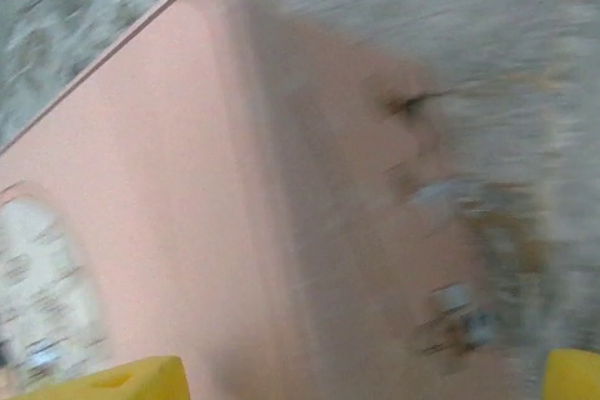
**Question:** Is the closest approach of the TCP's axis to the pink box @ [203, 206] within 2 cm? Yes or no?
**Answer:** no

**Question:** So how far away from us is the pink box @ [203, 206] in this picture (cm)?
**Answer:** 9.9 cm

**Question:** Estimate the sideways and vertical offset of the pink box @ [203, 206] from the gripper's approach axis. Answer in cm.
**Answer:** left: 3.3 cm, up: 2.6 cm

